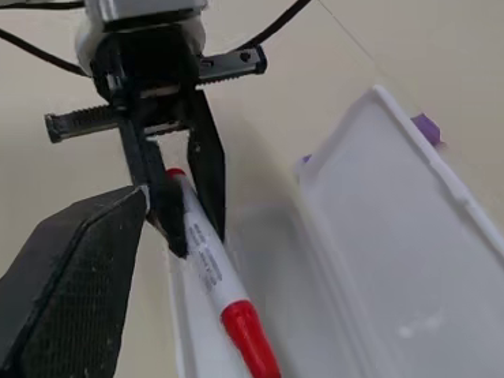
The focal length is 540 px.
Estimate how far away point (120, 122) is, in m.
0.252
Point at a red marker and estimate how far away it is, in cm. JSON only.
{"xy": [240, 320], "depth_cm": 21.1}
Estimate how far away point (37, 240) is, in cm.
7.4
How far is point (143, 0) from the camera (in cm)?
20.7
